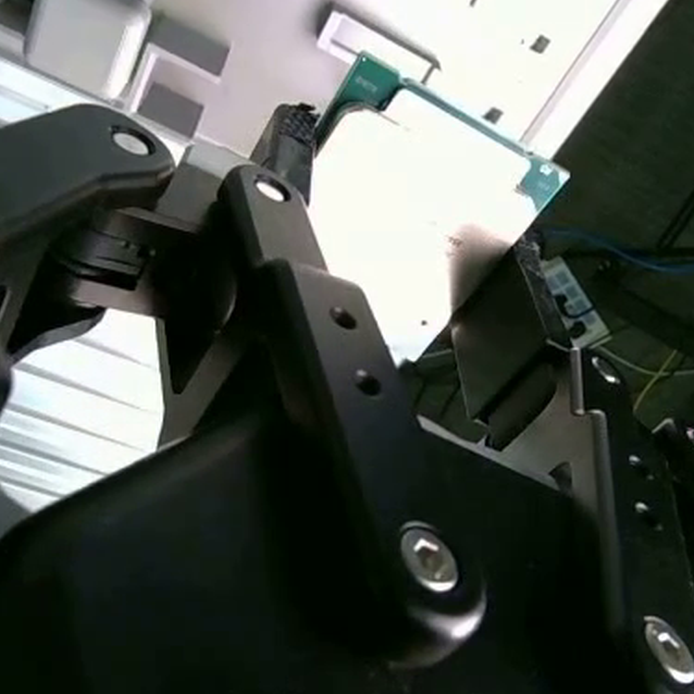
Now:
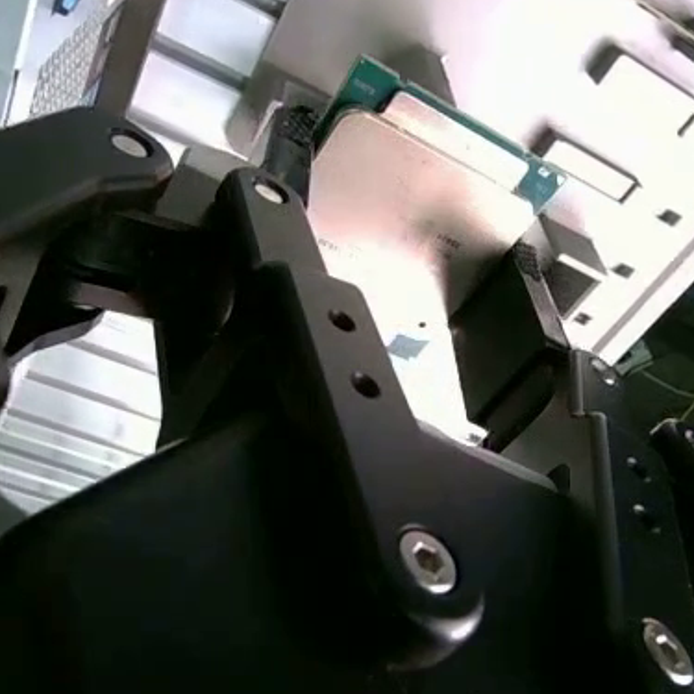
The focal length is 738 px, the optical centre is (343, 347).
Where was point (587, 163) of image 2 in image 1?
[371, 36]
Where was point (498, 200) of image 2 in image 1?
moved
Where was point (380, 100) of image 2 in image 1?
moved
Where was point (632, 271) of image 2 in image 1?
hidden
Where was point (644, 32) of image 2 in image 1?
out of view
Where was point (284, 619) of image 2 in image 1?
on the gripper
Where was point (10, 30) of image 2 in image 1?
out of view
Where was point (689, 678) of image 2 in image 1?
on the gripper
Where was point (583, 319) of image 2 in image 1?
hidden
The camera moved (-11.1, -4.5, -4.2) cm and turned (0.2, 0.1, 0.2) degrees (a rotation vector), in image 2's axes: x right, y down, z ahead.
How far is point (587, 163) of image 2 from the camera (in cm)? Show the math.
Same point in image 1: (371, 36)
Lens distortion: small
With the camera's turn undone = (371, 36) rotated by (-0.2, -0.1, -0.2) degrees = (369, 39)
Disparity in x = 369 − 587 = -218 px
Pixels from centre = 369 − 343 = 26 px
Depth = (focal length × move right − pixels from centre × move ahead) / disparity = (738 × (-11.1) − 26 × (-4.2)) / (-218) = (-8191.8 − (-109.2)) / (-218) = -8082.6 / (-218) = 37.1 cm
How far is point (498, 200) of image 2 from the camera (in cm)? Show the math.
Same point in image 1: it moved, so can't triangulate
Estimated depth ≈ 14.4 cm
